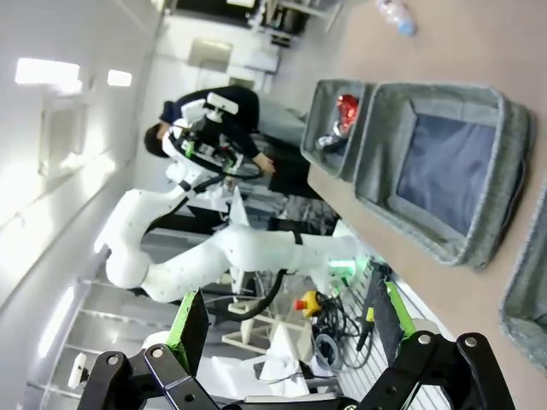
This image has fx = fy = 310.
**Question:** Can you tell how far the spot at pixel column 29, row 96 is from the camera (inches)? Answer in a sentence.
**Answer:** Relative to the camera, the spot at pixel column 29, row 96 sits at a depth of 70.6 inches.

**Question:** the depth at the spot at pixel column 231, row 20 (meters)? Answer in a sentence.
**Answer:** The spot at pixel column 231, row 20 is at a depth of 5.384 meters.

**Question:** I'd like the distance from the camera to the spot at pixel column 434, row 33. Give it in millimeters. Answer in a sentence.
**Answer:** The range from the camera to the spot at pixel column 434, row 33 is 464 millimeters.

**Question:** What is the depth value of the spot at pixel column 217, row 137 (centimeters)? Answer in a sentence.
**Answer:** The spot at pixel column 217, row 137 sits 74.8 centimeters from the camera.

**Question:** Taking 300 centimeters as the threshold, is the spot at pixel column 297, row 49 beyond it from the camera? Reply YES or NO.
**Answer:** YES

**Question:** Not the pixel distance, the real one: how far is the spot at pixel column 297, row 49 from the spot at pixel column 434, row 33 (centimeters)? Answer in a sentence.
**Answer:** From the spot at pixel column 297, row 49 to the spot at pixel column 434, row 33 it is 499.2 centimeters.

